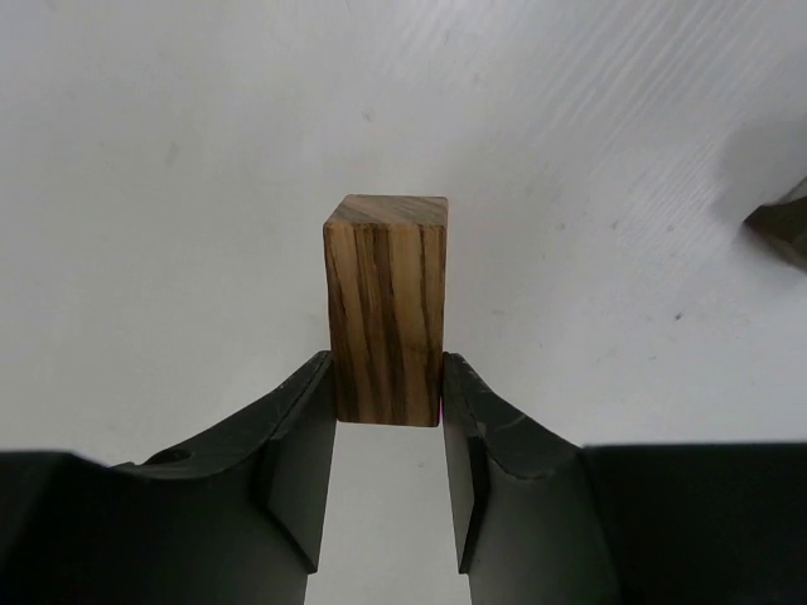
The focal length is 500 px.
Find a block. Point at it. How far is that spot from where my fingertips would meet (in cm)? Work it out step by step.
Where the fingertips would meet: pixel (387, 363), depth: about 14.9 cm
Block: pixel (385, 240), depth: about 11.9 cm
Forward = object depth - fingertip depth = 11.9 - 14.9 = -3.0 cm
Right of the fingertips: about 0.1 cm
Down from the fingertips: about -3.3 cm
Straight-line distance = sqrt(forward^2 + right^2 + down^2) = sqrt((-3.0)^2 + 0.1^2 + (-3.3)^2) = 4.5 cm
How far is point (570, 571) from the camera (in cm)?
4.2
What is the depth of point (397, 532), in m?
0.261
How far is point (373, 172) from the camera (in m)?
0.186
